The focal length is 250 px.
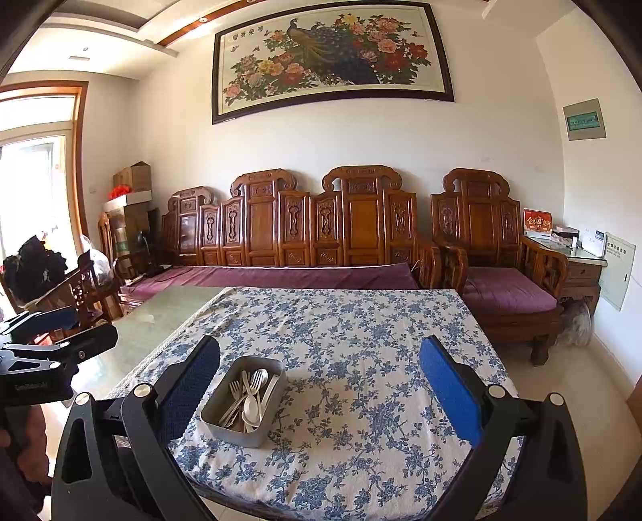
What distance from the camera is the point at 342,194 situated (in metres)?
1.57

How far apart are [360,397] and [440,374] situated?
1.433ft

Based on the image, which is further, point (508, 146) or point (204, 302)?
point (508, 146)

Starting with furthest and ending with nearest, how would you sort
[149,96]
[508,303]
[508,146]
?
[149,96]
[508,146]
[508,303]

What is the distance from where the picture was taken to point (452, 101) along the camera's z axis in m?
1.23

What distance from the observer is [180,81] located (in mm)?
1521

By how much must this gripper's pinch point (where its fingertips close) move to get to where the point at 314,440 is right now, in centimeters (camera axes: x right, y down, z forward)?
(-1.0, 27.1, 24.2)

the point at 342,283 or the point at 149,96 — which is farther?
the point at 149,96

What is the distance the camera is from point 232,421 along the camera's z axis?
404 millimetres

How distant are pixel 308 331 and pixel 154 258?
5.835 ft

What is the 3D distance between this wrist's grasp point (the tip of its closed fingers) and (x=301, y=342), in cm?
57.3

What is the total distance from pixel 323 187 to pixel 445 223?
0.85m

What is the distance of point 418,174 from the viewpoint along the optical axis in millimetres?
1463

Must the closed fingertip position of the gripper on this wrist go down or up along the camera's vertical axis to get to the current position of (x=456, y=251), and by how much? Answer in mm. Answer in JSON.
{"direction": "up", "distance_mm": 122}

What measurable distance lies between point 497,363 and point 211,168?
6.974ft

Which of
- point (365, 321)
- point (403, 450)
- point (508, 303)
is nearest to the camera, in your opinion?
point (403, 450)

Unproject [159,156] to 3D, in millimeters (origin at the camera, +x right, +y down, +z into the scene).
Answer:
(-1516, -1088, 1798)

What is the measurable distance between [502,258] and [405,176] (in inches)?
34.54

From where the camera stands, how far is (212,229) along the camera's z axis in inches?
71.42

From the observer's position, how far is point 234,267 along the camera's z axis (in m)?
1.79

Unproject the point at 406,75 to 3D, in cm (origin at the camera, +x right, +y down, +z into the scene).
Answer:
(59.3, -133.3, 122.1)

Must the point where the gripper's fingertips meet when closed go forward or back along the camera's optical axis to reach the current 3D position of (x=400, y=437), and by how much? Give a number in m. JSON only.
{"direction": "forward", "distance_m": 0.228}

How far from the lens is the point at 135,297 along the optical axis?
4.639ft

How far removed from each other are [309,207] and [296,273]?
1.535 ft

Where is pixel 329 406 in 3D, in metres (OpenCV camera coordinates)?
(0.020, 0.277, 0.448)

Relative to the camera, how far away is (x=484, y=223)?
136.5 cm

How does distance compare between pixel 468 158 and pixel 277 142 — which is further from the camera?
pixel 277 142
